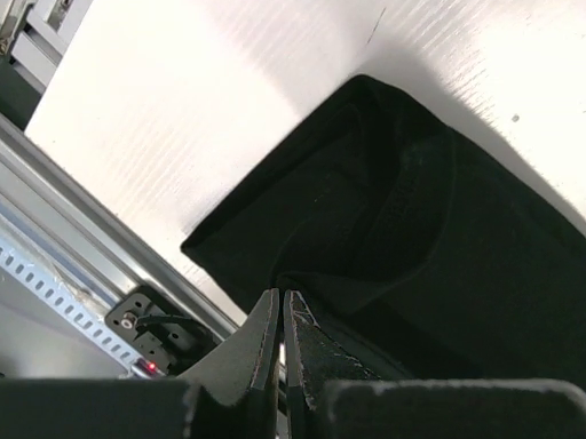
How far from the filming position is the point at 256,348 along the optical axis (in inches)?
3.66

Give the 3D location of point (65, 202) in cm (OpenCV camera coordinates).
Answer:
(-16.9, -1.2, 33.2)

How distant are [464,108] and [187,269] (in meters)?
0.218

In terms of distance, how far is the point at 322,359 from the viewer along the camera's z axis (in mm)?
86

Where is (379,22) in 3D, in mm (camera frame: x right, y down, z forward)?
(40, -92, 217)

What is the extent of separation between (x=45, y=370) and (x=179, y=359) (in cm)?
19.6

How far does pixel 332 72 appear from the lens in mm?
234

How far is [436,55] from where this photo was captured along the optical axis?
216mm

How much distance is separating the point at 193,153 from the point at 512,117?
0.589ft

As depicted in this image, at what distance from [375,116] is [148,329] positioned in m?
0.270

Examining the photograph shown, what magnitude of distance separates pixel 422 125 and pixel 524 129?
0.158 feet

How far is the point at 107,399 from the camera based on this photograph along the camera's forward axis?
32 mm

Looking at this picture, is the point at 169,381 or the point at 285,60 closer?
the point at 169,381

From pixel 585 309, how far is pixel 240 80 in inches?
9.06

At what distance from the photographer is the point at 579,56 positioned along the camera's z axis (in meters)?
0.199

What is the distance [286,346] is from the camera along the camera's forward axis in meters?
0.099

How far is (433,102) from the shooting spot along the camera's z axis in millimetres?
227

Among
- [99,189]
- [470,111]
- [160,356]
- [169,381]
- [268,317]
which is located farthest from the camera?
[160,356]

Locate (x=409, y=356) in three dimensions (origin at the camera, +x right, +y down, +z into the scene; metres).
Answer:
(0.073, 0.087, 0.280)

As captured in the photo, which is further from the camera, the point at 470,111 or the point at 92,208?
the point at 92,208

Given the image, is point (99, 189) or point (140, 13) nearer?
point (140, 13)

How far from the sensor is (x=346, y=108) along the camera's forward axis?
23.6cm

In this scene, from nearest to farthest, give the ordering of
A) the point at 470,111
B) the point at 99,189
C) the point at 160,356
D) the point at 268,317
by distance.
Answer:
the point at 268,317, the point at 470,111, the point at 99,189, the point at 160,356
